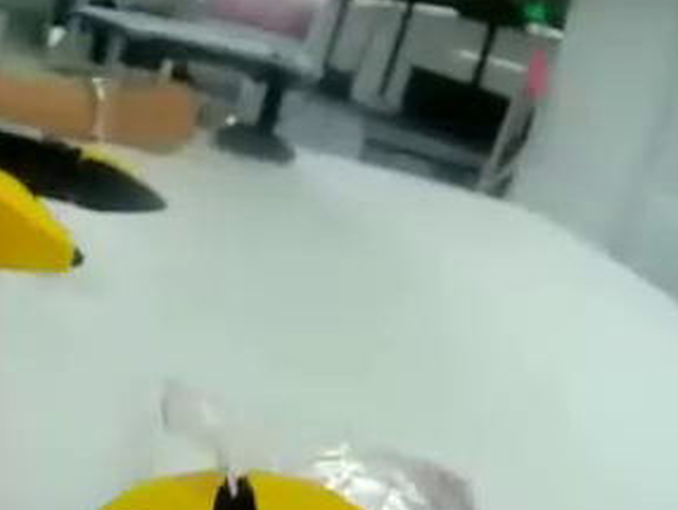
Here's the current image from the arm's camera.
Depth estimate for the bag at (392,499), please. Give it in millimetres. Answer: That's 177 millimetres.
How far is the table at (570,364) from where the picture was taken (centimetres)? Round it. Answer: Close to 37 centimetres.
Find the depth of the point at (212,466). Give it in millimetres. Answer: 159 millimetres or so.
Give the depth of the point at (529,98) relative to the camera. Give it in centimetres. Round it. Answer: The camera is 272 centimetres from the point at (529,98).
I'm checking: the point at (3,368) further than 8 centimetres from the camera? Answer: Yes.
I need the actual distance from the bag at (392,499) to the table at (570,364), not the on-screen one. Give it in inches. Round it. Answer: Roughly 10 inches.
